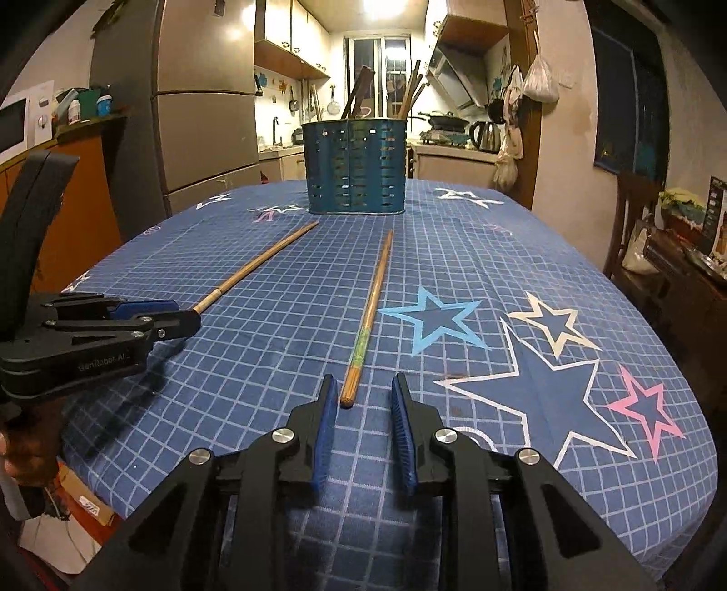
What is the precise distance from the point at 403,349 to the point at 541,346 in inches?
3.57

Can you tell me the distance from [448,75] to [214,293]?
8.564ft

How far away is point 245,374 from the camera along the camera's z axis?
0.467 feet

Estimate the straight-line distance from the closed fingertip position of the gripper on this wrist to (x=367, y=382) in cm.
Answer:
0.9

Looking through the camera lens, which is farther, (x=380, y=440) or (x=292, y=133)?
(x=292, y=133)

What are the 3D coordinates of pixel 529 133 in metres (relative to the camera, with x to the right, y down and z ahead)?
(0.796, -0.842, 0.961)

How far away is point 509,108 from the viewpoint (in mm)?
955

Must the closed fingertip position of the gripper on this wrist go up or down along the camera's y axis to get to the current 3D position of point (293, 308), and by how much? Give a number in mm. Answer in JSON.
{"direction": "up", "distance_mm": 37}

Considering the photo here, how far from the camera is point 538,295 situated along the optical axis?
0.656 feet

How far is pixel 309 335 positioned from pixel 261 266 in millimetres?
122

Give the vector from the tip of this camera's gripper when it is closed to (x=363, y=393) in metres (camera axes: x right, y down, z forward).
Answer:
(-0.001, 0.004, 0.002)

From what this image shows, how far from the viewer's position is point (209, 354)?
0.15m

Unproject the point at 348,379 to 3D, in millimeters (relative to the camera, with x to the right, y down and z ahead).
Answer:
(-7, 34, 134)

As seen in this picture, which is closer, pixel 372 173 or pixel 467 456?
pixel 467 456

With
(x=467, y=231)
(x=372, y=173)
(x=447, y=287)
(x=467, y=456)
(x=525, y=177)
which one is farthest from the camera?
(x=525, y=177)

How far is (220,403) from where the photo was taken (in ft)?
0.41

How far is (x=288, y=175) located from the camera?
1593 mm

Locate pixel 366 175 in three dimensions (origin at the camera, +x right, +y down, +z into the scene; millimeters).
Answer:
(6, -185, 355)

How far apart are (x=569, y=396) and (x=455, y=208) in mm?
376

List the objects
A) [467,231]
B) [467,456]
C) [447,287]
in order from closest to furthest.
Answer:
1. [467,456]
2. [447,287]
3. [467,231]

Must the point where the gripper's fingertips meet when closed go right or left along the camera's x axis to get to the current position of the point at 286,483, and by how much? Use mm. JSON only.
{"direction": "left", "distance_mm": 21}

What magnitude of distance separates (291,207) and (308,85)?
10.648 ft

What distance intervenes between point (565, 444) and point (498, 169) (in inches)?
57.67

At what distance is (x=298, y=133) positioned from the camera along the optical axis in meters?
2.59

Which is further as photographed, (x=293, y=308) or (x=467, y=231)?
(x=467, y=231)

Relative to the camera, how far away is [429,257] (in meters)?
0.26

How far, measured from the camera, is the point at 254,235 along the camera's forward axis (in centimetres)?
33.6
